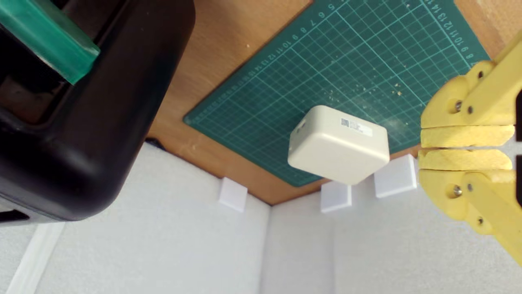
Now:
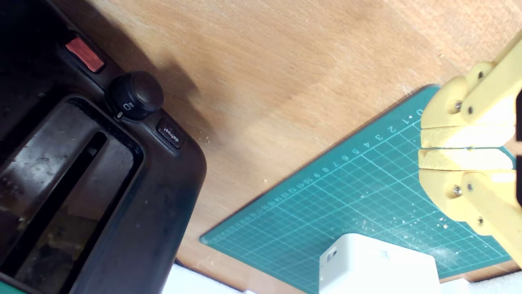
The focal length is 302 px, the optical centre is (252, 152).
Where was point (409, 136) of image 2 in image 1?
out of view
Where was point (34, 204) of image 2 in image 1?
out of view
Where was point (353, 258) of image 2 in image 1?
[319, 122]
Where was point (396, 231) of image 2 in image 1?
[357, 101]
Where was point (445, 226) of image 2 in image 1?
[399, 93]
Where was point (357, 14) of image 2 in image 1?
out of view
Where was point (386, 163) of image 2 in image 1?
[356, 20]
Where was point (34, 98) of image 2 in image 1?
out of view
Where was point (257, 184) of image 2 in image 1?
[240, 51]
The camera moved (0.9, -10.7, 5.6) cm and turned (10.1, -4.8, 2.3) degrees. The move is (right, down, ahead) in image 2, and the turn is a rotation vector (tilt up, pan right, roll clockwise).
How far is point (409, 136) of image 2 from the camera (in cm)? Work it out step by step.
In image 1: out of view, so can't triangulate
Depth ≈ 29.0 cm
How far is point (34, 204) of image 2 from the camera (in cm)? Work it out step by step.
In image 1: out of view, so can't triangulate
Depth ≈ 17.8 cm
